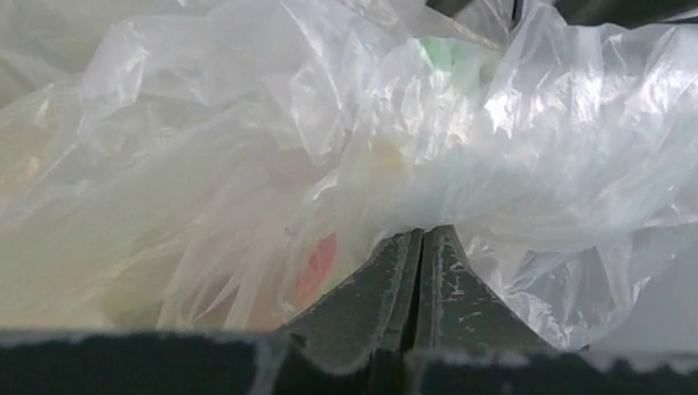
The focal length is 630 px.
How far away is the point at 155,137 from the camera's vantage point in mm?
161

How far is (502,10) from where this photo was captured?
20.23 inches

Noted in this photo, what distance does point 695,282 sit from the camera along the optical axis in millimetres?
623

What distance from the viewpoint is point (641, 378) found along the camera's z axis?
0.031 m

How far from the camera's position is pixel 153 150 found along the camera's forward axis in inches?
6.35

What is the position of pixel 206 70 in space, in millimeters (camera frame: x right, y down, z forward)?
(-34, -31, 158)

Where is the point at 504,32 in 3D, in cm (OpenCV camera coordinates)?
(13.0, -13.8, 50.7)

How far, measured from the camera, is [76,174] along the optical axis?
16.9 cm

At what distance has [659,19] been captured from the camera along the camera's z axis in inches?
6.67

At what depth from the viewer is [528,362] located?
3.3 centimetres

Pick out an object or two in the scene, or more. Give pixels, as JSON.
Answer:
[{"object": "plastic bag", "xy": [204, 121]}]

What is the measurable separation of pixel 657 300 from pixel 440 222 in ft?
1.639

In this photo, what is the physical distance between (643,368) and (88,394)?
29 millimetres
